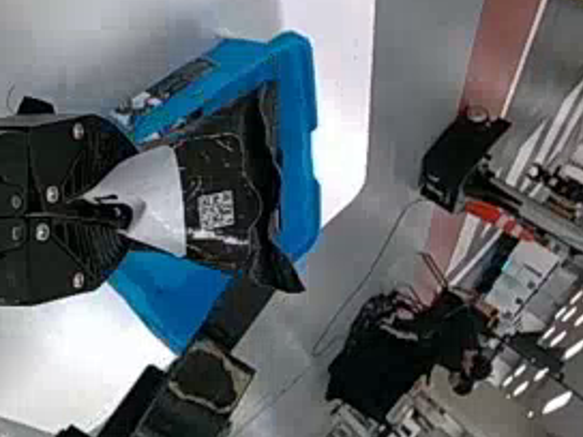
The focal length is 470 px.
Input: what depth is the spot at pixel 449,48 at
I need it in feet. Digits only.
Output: 8.4
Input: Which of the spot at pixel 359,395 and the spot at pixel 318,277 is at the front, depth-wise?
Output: spot at pixel 318,277
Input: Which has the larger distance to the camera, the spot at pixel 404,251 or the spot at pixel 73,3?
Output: spot at pixel 404,251
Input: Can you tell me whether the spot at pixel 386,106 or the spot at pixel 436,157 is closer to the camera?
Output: spot at pixel 386,106
